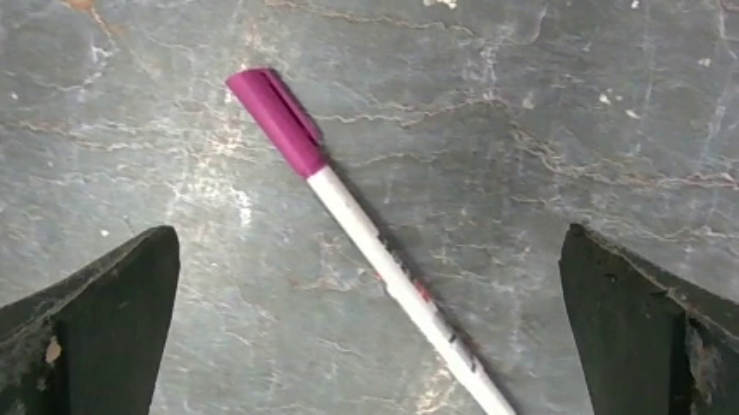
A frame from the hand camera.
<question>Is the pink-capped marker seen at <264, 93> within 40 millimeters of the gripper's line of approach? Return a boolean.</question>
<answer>False</answer>
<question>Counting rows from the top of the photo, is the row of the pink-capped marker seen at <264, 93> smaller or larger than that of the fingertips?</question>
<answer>The row number is smaller for the pink-capped marker seen at <264, 93>.</answer>
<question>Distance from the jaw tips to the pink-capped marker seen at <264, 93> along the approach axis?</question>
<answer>The gripper's remaining advance to be level with the pink-capped marker seen at <264, 93> is 89 millimeters.</answer>
